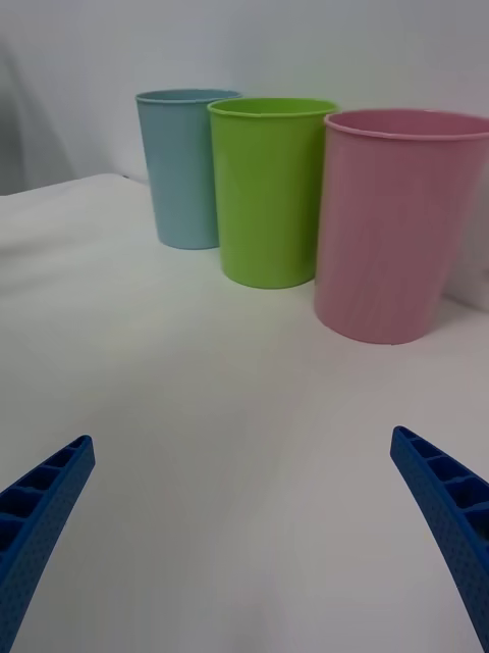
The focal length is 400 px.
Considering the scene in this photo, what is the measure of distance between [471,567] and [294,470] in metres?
0.247

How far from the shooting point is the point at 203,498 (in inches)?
12.07

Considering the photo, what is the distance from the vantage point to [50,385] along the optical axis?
0.412 metres

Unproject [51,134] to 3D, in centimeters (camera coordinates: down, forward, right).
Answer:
(-61.5, 124.8, -59.5)

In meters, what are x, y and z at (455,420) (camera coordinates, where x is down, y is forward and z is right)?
(0.083, 0.363, 0.197)

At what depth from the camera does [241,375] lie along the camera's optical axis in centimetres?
41.8

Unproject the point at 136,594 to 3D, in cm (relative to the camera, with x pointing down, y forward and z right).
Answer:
(16.9, 25.3, -6.7)

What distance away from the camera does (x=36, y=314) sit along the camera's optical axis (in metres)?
0.518

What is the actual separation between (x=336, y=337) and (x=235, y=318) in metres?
0.125

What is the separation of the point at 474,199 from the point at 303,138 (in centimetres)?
18.7

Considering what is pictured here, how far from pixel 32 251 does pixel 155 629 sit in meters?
0.619

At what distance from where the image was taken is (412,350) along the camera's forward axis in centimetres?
44.6

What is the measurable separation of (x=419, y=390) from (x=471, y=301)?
198 mm

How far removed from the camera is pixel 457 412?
1.217 feet

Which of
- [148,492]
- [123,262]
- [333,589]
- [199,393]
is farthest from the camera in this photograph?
[123,262]

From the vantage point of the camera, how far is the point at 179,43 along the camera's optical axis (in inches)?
27.24

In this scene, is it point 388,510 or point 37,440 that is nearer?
point 388,510

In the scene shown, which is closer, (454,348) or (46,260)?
(454,348)

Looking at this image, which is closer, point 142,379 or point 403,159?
point 403,159

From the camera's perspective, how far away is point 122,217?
31.41 inches

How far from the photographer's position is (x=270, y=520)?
0.291m

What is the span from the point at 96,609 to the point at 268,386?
0.230 m

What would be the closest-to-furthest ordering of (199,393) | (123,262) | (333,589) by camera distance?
(333,589) < (199,393) < (123,262)
